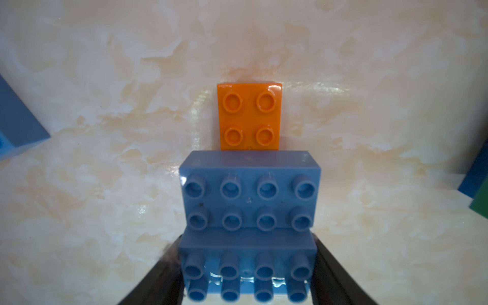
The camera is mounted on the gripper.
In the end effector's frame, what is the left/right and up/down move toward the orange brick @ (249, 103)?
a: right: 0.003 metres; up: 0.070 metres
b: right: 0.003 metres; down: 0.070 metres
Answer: a
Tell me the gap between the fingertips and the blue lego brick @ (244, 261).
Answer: 0.016 metres
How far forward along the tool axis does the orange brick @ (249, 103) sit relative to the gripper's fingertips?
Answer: 0.022 metres
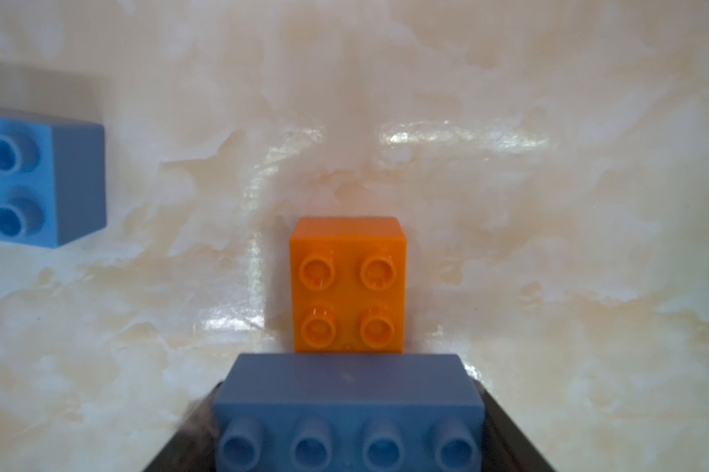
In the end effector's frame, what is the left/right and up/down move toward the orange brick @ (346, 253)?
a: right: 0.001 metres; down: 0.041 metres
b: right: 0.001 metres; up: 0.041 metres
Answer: b
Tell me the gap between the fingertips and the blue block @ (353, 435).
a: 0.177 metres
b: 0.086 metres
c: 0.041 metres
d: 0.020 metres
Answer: d
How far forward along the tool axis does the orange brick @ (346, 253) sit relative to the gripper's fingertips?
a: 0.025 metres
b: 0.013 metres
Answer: b
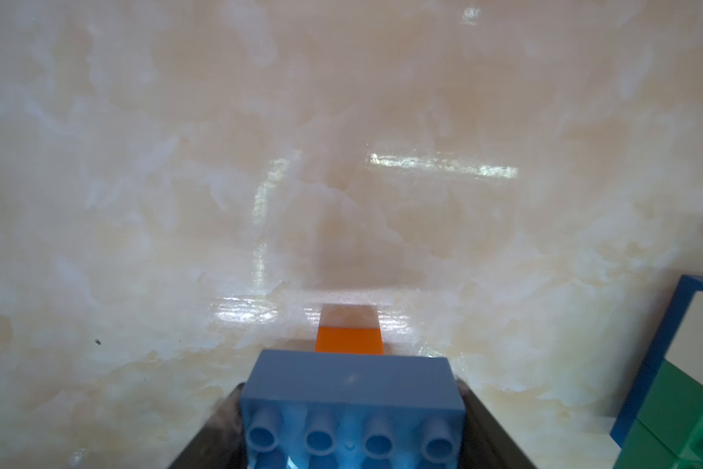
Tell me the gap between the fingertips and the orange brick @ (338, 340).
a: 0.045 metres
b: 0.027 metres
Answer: a
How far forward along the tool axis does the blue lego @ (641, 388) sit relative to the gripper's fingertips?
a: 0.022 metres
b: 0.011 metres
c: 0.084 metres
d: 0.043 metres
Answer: d
